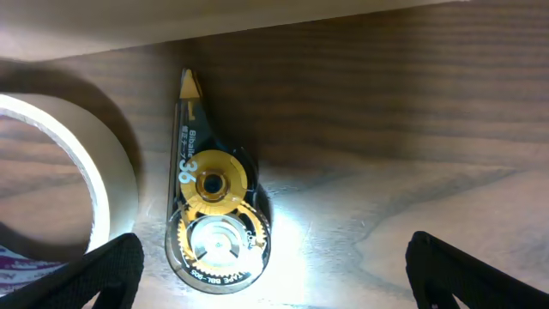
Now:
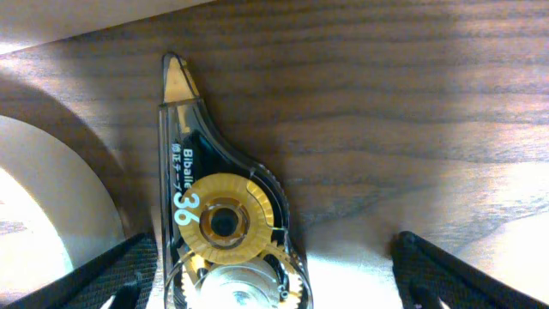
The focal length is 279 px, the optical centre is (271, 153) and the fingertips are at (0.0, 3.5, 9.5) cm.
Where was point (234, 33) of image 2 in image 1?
[233, 56]
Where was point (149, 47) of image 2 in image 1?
[171, 61]
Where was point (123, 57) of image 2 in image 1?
[152, 66]
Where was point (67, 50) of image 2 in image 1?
[113, 58]
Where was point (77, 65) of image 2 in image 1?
[118, 69]
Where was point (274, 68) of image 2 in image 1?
[258, 81]
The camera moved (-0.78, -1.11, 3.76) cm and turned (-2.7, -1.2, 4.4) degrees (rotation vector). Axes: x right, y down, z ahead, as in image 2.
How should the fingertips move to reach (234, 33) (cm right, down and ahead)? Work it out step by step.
Match in image 1: (233, 56)
Lens distortion: small
Corrected for the turn = (233, 56) rotated by (2.7, 1.2, -4.4) degrees = (230, 44)
Parallax in y = 44 - 33 = 11 px
Pixels from centre = 44 - 153 = -109 px
Depth = (focal length * move down - pixels from centre * move ahead) / parallax = (279 * (-1.11) - (-109) * 3.76) / 11 = (-309.69 - (-409.84)) / 11 = 100.15 / 11 = 9.1 cm
Right of the camera = (x - centre x) * depth / focal length = (234 - 271) * 9.1 / 279 = -1.2 cm
Down from the camera = (y - centre y) * depth / focal length = (33 - 153) * 9.1 / 279 = -3.9 cm
From the fingertips = (right, down, depth) - fingertips = (-1.2, -3.9, 9.1) - (0.0, 3.5, 9.5) = (-1.2, -7.4, -0.4) cm
If I closed now, would that point be between the fingertips? no
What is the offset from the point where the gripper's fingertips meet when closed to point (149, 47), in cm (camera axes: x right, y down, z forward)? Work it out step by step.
Match in image 1: (171, 61)
Lens distortion: small
Corrected for the turn = (171, 61) rotated by (2.7, 1.2, -4.4) degrees = (169, 55)
Parallax in x = 169 - 149 = 20 px
Pixels from centre = 169 - 271 = -102 px
Depth = (focal length * move right - pixels from centre * move ahead) / parallax = (279 * (-0.78) - (-102) * 3.76) / 20 = (-217.62 - (-383.52)) / 20 = 165.9 / 20 = 8.3 cm
Right of the camera = (x - centre x) * depth / focal length = (149 - 271) * 8.3 / 279 = -3.6 cm
Down from the camera = (y - centre y) * depth / focal length = (47 - 153) * 8.3 / 279 = -3.2 cm
From the fingertips = (right, down, depth) - fingertips = (-3.6, -3.2, 8.3) - (0.0, 3.5, 9.5) = (-3.6, -6.7, -1.2) cm
If I closed now, would that point be between the fingertips? no
